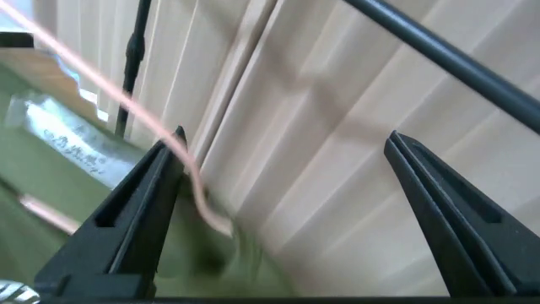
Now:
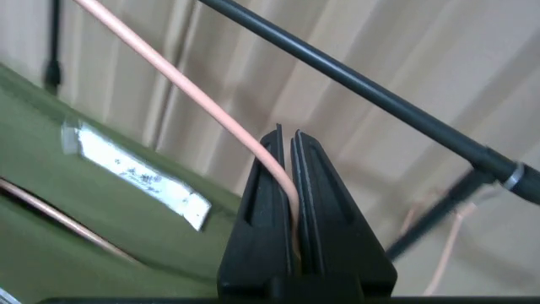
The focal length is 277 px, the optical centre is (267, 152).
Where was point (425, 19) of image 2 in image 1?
out of view
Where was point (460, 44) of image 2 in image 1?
out of view
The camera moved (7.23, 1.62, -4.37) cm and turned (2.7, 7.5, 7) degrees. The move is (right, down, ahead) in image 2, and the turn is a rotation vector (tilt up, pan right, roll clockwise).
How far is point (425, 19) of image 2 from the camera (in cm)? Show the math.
In image 1: out of view, so can't triangulate
Depth by eye ≈ 40.8 cm
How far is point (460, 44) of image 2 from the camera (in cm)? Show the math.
In image 1: out of view, so can't triangulate
Depth by eye ≈ 40.6 cm
